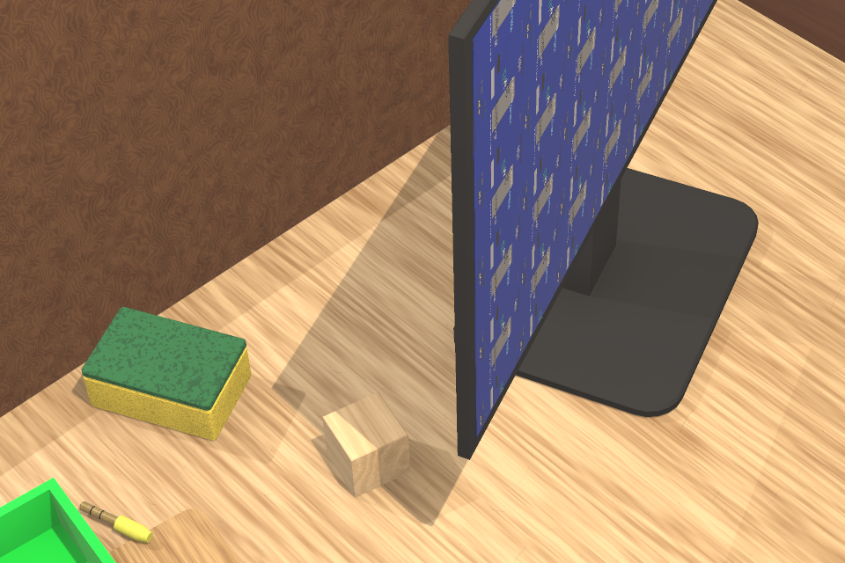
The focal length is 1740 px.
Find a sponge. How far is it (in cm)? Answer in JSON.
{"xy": [167, 372], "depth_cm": 117.5}
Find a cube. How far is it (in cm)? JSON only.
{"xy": [366, 444], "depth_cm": 112.7}
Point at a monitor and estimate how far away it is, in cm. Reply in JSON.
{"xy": [557, 188], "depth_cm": 103.1}
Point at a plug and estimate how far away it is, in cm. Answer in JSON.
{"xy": [119, 522], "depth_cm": 112.7}
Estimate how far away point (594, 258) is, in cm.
122.9
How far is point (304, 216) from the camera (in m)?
1.77
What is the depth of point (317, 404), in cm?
120.3
